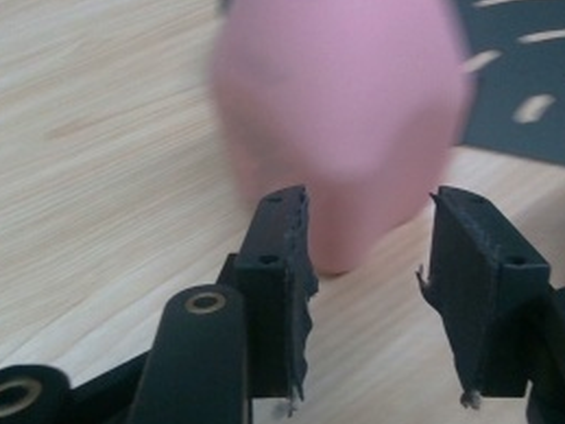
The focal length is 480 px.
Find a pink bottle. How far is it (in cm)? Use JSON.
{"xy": [345, 90], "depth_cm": 12.1}
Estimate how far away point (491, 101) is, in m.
0.238
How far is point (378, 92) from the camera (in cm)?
12.5
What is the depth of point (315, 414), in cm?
15.5
